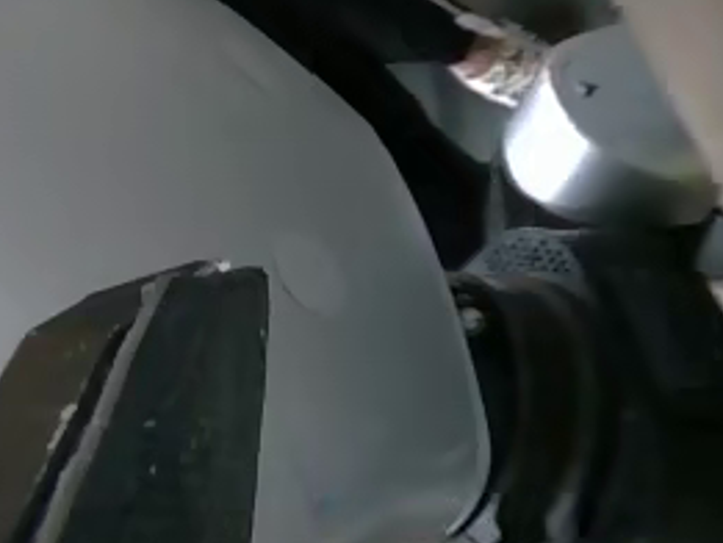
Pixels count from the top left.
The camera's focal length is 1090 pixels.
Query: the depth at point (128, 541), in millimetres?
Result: 71 millimetres
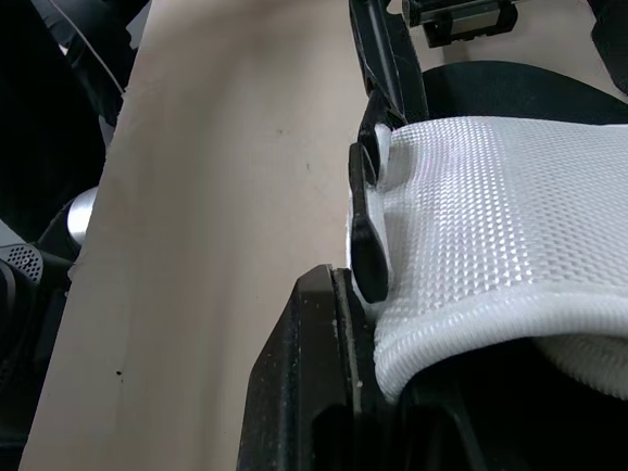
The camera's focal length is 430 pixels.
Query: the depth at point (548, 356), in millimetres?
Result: 62 millimetres
